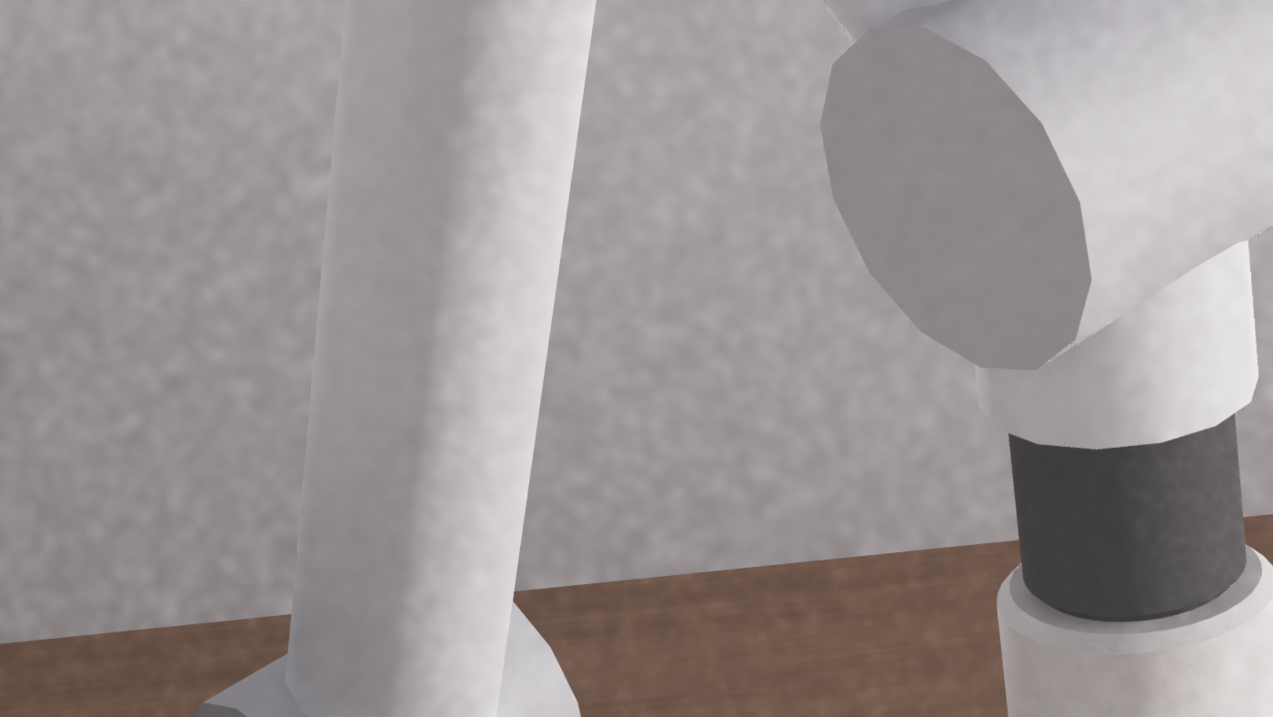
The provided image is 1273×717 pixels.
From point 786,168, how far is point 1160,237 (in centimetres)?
66.3

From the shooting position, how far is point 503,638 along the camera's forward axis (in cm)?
140.8

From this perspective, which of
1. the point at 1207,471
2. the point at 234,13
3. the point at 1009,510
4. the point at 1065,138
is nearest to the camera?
the point at 1065,138

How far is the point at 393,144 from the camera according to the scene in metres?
1.239

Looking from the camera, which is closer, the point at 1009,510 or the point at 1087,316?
the point at 1087,316

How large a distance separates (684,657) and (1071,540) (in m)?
0.681

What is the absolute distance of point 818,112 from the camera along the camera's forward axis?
67.02 inches

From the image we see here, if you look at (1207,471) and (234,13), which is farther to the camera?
(234,13)

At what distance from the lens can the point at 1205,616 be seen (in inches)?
44.00

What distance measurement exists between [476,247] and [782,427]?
53.9 cm

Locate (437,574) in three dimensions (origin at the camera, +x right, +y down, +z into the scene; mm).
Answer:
(-58, 63, 1357)

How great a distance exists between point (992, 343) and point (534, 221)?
216mm

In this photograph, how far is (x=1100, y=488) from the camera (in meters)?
1.104

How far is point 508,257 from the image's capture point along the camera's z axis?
4.165ft

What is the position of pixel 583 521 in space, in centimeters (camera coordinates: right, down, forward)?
(-2.1, 6.3, 180.3)

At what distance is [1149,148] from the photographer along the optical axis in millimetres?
1049

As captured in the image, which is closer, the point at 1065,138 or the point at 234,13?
the point at 1065,138

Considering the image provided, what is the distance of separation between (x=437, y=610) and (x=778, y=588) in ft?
1.521

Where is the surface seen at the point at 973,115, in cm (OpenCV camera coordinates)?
(7.6, -5.5, 105.2)

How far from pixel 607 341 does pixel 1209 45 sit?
0.708 meters

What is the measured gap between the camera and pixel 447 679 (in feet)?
4.571

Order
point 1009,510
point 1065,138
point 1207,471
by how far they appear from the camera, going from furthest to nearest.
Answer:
point 1009,510 → point 1207,471 → point 1065,138

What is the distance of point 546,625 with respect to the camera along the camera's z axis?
1.803m
